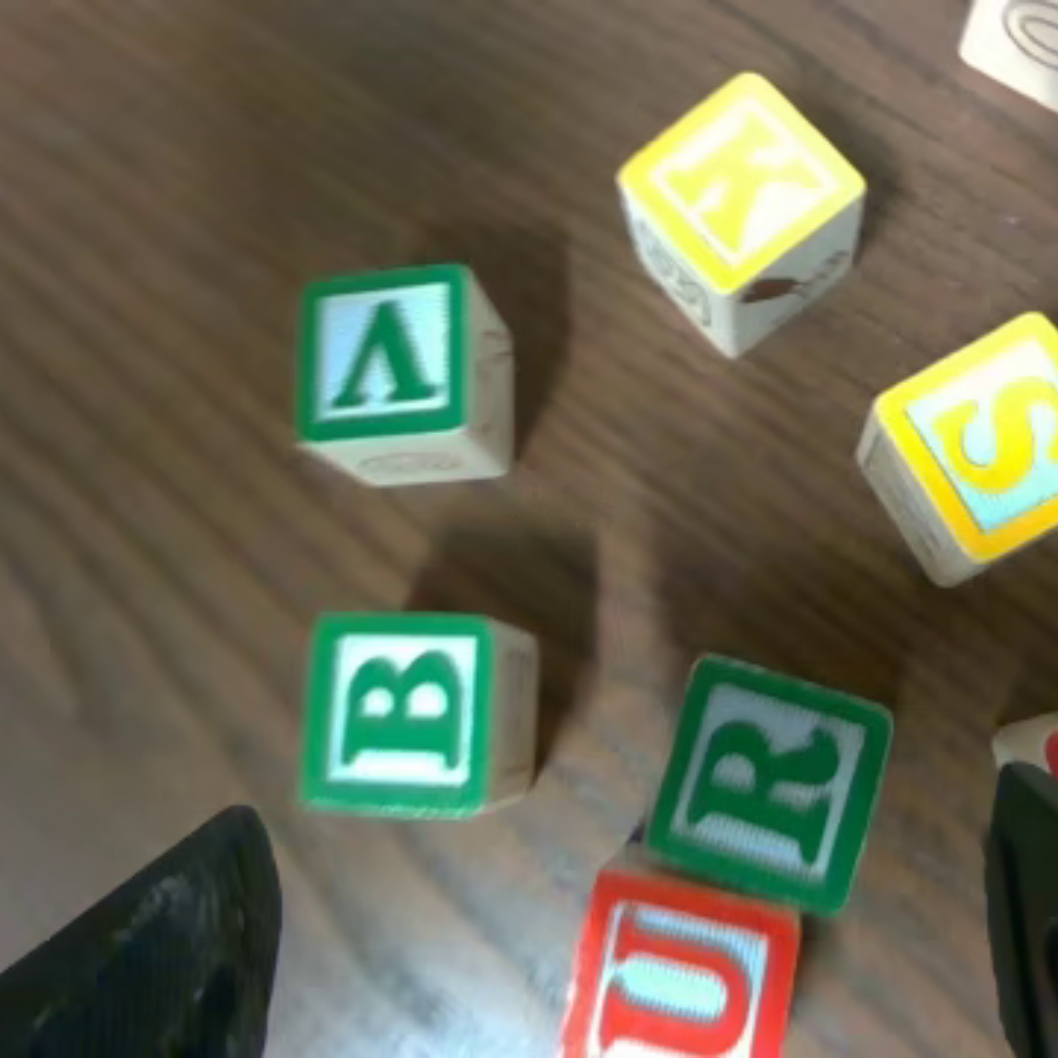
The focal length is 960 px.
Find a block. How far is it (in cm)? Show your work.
Location: (742, 189)
Endpoints: (673, 124), (814, 297)
Apparent size = √((814 − 673)² + (297 − 124)²) = 223 px
Real size ≈ 3.9 cm
Depth = focal length × real size / apparent size = 960 × 3.9 / 223 = 16.8 cm
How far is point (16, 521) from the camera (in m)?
0.200
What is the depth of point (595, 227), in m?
0.192
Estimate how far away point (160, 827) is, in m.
0.181
